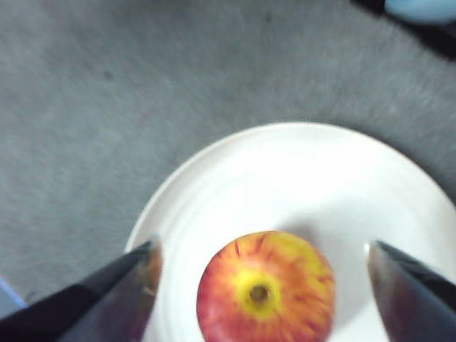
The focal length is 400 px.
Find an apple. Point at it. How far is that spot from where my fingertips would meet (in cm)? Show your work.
Where the fingertips would meet: at (265, 248), depth ≈ 13.4 cm
Apple: at (265, 296), depth ≈ 18.1 cm
Ahead = object depth - fingertip depth = 18.1 - 13.4 = 4.7 cm
Right of the fingertips ≈ 0.0 cm
Down from the fingertips ≈ 3.1 cm
Straight-line distance = √(ahead² + right² + down²) = √(4.7² + 0.0² + 3.1²) = 5.6 cm
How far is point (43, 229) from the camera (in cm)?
27.2
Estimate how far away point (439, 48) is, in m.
0.260
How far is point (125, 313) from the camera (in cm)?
10.2
